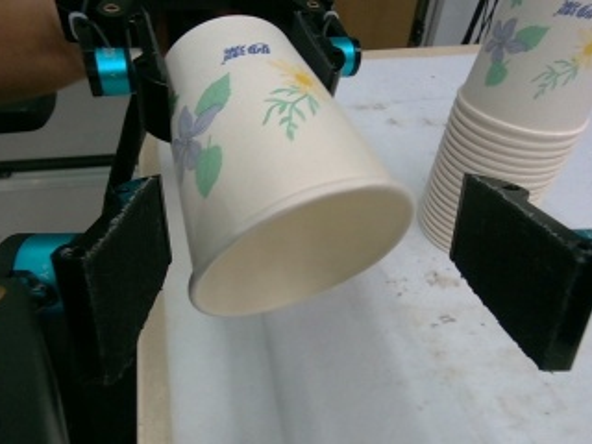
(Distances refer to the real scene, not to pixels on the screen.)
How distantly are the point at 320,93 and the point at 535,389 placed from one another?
197mm

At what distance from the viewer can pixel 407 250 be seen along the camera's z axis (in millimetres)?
286

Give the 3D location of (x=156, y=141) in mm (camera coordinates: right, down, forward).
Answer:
(-133, -77, 377)

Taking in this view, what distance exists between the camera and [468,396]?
0.685 feet

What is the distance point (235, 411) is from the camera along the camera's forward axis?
0.643 ft

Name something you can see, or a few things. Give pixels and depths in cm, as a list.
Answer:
- dozen rims [480, 158]: 24.1 cm

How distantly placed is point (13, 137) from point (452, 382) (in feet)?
5.480

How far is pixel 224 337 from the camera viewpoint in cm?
22.7

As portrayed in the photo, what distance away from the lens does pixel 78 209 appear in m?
1.209

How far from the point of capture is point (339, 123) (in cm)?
11.1

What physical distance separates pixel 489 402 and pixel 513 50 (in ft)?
0.584

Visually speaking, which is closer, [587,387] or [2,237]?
[587,387]

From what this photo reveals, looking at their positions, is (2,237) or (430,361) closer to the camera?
(430,361)

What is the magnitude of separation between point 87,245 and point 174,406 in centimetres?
15.4

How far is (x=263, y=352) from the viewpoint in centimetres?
22.1

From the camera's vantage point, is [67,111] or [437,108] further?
[67,111]

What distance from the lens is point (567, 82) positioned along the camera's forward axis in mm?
204

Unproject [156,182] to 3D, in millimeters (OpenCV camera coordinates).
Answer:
(-36, -10, 101)
